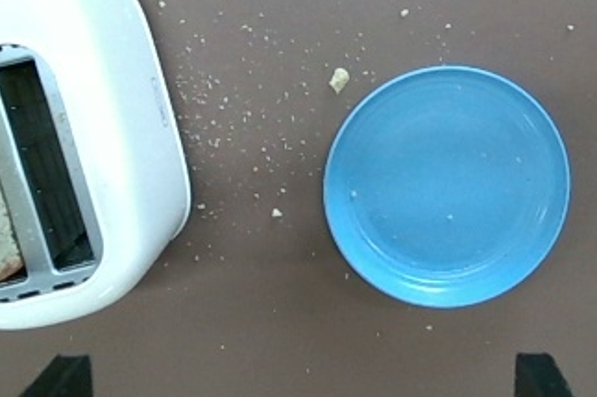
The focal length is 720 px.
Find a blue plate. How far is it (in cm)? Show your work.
Location: (446, 172)
Opposite edges: (324, 186), (568, 186)
Size in pixels = 568 − 324 = 244 px
Physical size ≈ 19.7 cm
Depth = focal length × physical size ÷ size in pixels = 720 × 19.7 ÷ 244 = 58.1 cm
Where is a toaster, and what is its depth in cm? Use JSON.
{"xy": [47, 43], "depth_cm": 41.1}
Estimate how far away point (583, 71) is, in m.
0.589
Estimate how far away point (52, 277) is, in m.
0.429
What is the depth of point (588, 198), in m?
0.602
